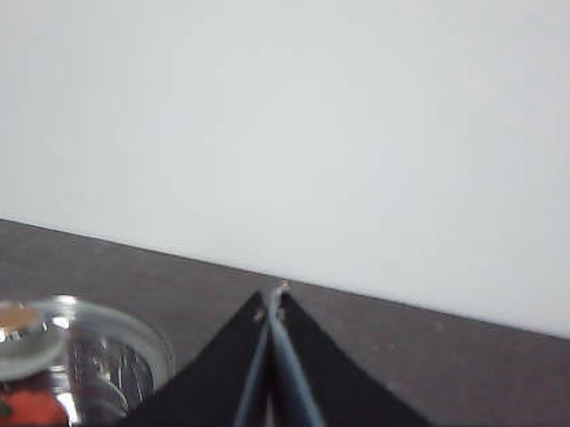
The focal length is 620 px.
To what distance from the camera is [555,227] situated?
79.8 centimetres

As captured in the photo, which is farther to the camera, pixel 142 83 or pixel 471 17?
pixel 142 83

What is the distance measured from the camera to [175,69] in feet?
2.914

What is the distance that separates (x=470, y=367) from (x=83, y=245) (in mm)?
616

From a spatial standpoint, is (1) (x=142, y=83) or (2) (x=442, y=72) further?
(1) (x=142, y=83)

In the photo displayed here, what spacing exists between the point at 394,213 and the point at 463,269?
0.120 m

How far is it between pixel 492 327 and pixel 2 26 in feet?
2.791

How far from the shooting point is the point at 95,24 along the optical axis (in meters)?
0.900

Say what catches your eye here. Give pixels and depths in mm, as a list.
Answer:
- orange-red pumpkin [19, 413]: 489 mm
- lid [28, 375]: 448 mm

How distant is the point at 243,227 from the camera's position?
94.8 centimetres

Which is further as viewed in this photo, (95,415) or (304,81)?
(304,81)

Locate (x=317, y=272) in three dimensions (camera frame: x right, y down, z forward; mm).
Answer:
(49, 89, 935)

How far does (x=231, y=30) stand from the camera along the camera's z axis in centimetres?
84.1

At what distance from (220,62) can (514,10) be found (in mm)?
385

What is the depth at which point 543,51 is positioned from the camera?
0.727 metres

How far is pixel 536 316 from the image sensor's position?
0.850 meters

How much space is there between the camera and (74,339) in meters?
0.567

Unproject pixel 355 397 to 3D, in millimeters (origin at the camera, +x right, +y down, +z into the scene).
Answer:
(10, 26, 88)
